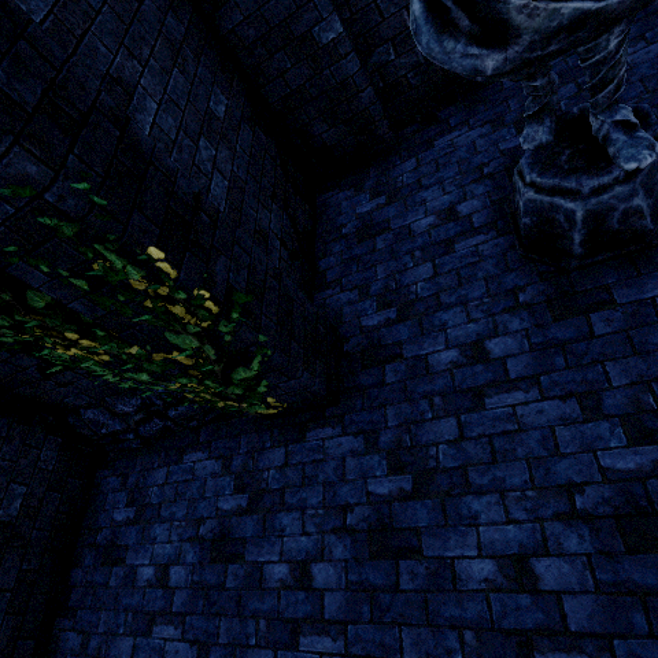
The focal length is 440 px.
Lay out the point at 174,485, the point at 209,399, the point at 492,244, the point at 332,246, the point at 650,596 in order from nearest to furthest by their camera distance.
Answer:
the point at 650,596, the point at 209,399, the point at 492,244, the point at 174,485, the point at 332,246

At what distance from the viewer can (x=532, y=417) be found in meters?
2.98

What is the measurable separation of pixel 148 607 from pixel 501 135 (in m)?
5.47

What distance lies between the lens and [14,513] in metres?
4.12

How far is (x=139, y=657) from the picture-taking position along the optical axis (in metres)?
3.50

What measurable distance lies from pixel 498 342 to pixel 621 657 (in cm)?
193

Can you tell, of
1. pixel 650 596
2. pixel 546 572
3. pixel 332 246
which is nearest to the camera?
pixel 650 596

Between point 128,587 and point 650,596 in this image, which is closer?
point 650,596

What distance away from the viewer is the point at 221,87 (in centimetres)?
408

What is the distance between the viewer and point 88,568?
4.30 metres

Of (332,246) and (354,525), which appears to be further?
(332,246)

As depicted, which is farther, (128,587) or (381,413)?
(128,587)

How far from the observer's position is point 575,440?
2.80m

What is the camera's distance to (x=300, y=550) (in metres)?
3.29

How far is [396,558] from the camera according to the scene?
2935 millimetres

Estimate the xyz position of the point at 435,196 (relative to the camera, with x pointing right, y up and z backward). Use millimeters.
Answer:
(1028, 1291, -4460)

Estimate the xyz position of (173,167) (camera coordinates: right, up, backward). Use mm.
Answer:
(-952, 974, -2652)

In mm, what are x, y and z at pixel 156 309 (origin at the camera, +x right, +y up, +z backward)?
(-974, 109, -2417)

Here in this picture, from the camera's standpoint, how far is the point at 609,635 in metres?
2.27

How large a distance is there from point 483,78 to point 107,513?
5.12 m

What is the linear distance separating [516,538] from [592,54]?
2.81 metres

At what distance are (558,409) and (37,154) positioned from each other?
3.21m

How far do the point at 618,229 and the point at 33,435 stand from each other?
5612 mm
